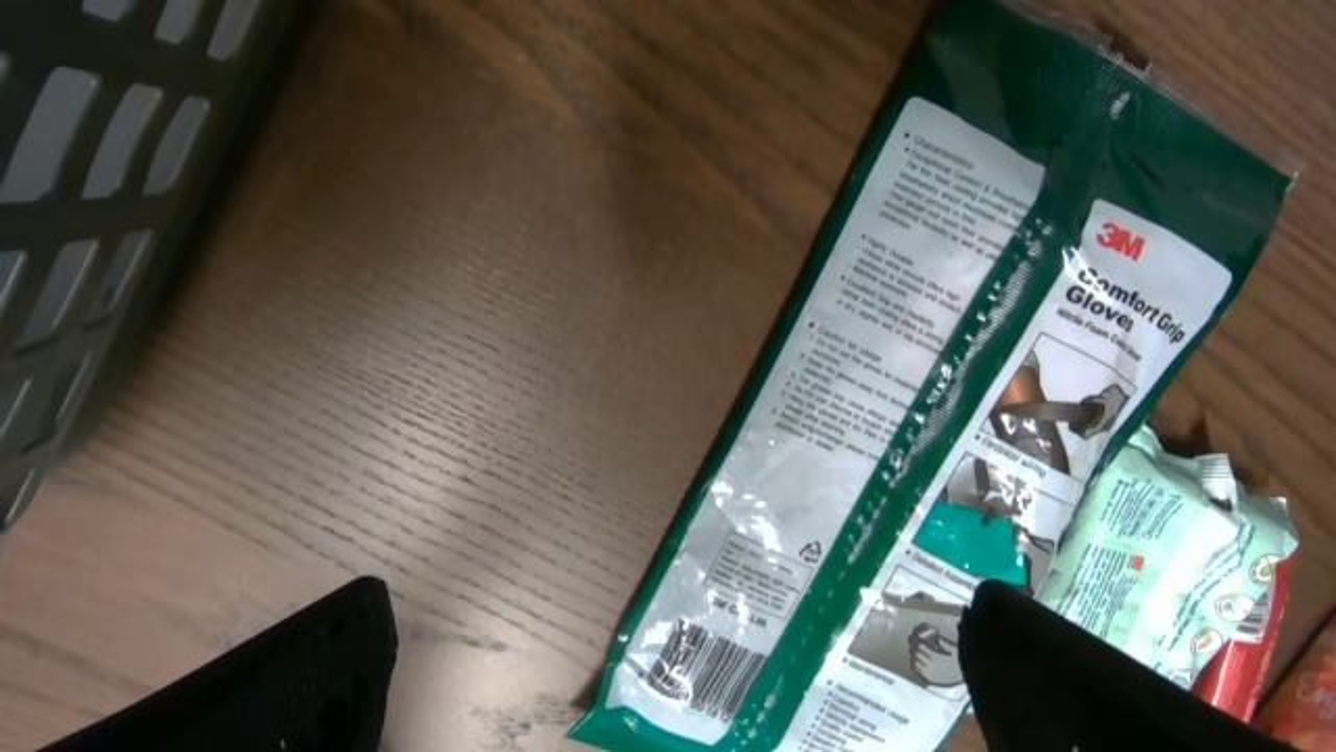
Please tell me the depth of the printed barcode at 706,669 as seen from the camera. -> 251 mm
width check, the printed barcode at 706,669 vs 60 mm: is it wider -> nope
